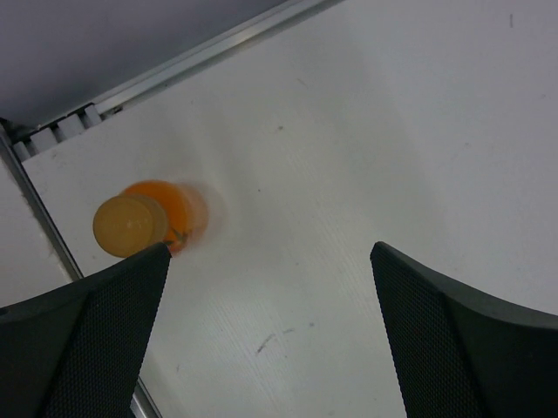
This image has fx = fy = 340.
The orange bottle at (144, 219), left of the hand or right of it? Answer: left
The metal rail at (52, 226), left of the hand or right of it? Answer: left
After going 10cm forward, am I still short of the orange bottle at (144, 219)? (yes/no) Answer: no
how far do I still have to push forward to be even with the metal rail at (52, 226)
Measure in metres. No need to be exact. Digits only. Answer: 0.12
